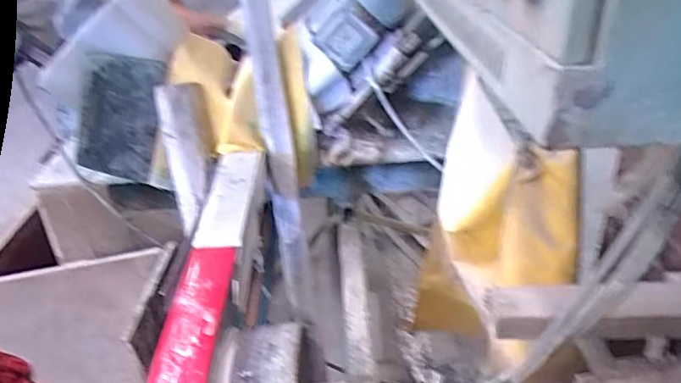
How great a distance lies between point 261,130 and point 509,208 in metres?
0.51

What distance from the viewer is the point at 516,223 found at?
2.487 feet

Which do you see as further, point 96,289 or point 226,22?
point 226,22

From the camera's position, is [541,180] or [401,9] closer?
[541,180]

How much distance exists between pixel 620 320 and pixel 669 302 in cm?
6.7

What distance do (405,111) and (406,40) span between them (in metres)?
0.31

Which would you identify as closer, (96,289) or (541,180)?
(541,180)

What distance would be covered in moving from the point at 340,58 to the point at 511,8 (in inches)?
26.46

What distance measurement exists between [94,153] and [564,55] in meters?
0.93

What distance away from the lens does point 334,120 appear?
1060 millimetres

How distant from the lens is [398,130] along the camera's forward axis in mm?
1131

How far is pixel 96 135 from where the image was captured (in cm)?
100.6

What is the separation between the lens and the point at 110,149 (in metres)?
1.02

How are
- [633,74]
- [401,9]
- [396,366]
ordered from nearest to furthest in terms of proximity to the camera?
1. [633,74]
2. [401,9]
3. [396,366]

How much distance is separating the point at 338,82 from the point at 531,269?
0.48m

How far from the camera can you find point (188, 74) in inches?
39.98

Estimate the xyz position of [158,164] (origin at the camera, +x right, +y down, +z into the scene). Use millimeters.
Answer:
(-355, -52, 1059)

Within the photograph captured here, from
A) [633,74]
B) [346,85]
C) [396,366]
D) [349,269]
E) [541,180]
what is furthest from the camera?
[396,366]

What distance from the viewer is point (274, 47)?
1.02 metres

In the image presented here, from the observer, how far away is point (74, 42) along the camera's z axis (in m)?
0.99

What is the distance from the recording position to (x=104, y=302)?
42.43 inches

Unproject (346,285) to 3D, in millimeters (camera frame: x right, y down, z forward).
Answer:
(11, 195, 1120)

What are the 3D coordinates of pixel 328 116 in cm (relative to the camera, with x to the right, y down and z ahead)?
(-2.4, -14.6, 105.1)
